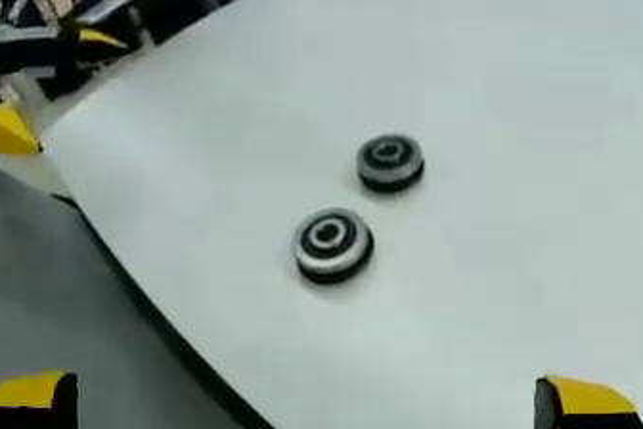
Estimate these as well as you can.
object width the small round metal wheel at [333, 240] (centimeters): 4.2
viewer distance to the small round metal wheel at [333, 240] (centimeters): 21.4
